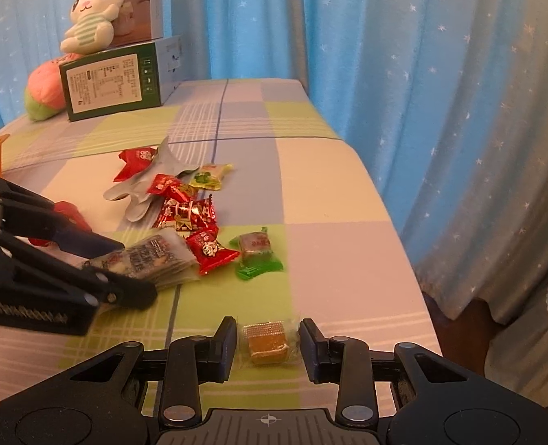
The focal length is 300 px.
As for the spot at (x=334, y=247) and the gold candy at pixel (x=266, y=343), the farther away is the spot at (x=334, y=247).
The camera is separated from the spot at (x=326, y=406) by 5.5 inches.
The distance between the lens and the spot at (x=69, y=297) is 4.0 inches.
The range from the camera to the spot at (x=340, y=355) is 3.7 inches.
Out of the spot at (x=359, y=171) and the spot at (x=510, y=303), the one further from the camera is the spot at (x=510, y=303).
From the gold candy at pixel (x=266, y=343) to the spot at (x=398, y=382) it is 3.6 inches.
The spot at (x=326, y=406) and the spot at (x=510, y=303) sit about 47.9 inches from each other.
